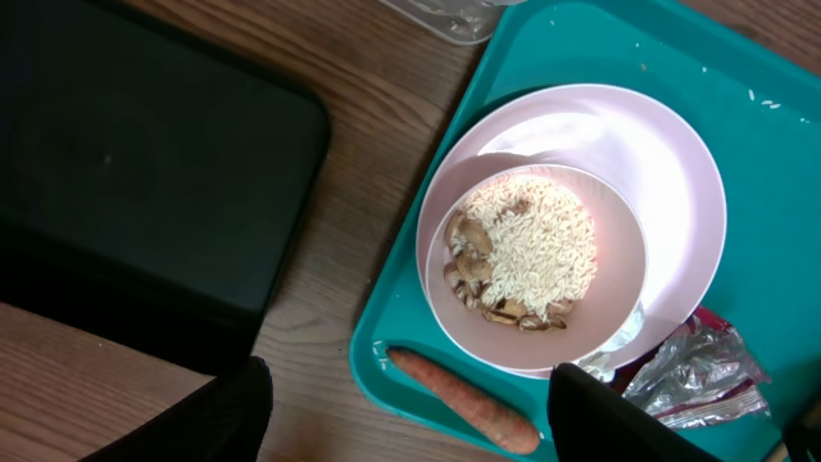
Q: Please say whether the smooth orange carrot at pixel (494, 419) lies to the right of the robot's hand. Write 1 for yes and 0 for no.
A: 1
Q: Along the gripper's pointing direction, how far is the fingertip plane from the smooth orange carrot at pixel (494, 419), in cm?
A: 12.8cm or so.
